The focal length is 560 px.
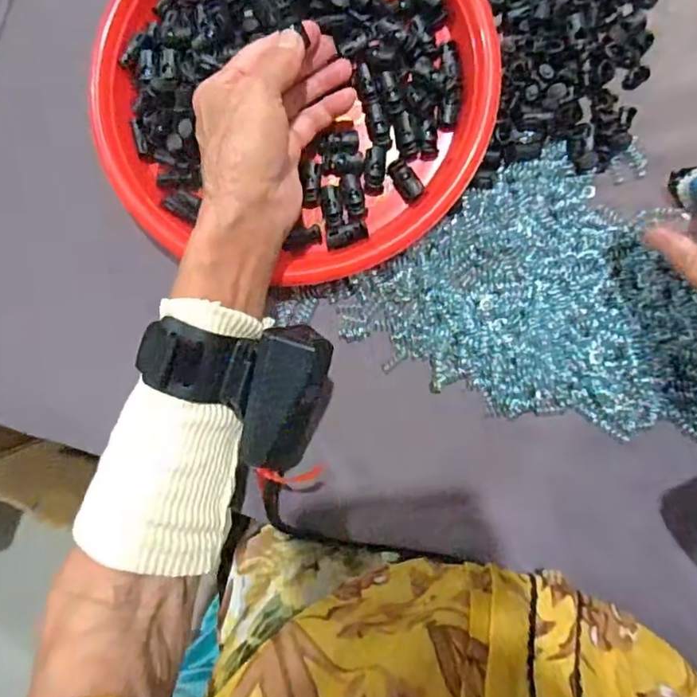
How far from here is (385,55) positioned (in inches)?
12.82

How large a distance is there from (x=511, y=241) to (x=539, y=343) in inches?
2.51

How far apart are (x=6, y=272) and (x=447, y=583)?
0.372 m

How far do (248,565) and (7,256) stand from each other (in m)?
0.286

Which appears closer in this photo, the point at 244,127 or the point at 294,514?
the point at 244,127

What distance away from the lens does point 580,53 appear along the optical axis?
0.326 meters

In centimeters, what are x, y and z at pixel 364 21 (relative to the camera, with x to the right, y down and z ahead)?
(1.0, -20.8, 32.5)

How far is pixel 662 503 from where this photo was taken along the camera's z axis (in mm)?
358

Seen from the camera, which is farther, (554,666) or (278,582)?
(278,582)

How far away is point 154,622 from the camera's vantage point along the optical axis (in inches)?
11.29

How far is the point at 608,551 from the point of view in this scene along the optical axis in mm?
353

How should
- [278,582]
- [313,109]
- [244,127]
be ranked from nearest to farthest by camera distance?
[244,127] < [313,109] < [278,582]

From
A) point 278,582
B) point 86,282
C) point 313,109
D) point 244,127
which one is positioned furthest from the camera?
point 86,282

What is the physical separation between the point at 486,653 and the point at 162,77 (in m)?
0.357

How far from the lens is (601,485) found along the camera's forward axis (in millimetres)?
355

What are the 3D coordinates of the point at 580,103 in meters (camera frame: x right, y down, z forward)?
(0.146, -0.156, 0.336)

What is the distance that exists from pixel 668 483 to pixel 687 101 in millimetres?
234

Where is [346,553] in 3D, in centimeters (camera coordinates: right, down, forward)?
(-0.2, 11.8, 36.0)

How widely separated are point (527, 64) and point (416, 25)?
0.246ft

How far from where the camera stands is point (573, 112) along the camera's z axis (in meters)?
0.337

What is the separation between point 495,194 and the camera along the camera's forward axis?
0.339 metres

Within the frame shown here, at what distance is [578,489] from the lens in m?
0.356
